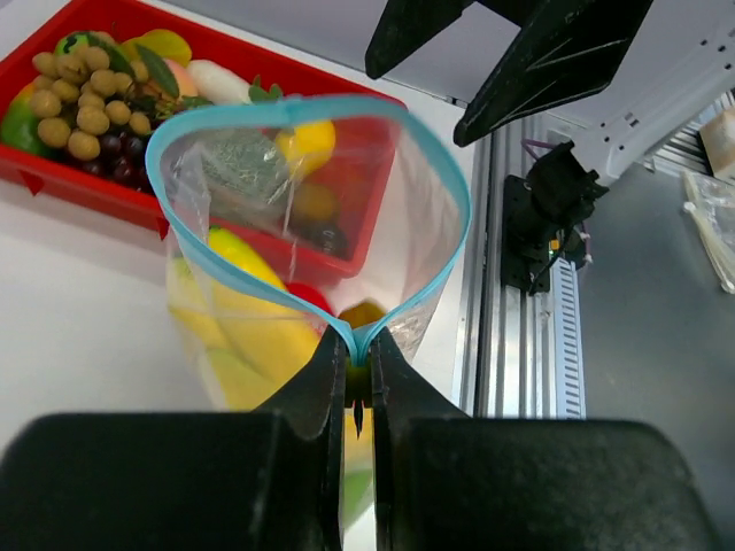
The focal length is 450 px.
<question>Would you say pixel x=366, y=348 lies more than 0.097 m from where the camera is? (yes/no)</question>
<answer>yes</answer>
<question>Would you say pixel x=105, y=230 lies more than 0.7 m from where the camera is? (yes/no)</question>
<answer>no</answer>
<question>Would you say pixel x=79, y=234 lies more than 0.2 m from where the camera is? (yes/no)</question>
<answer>yes</answer>
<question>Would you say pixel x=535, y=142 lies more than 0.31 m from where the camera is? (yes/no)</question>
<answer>yes</answer>
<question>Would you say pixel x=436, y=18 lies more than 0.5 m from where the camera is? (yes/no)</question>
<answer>no</answer>
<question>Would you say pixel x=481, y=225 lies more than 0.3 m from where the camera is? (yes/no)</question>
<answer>yes</answer>
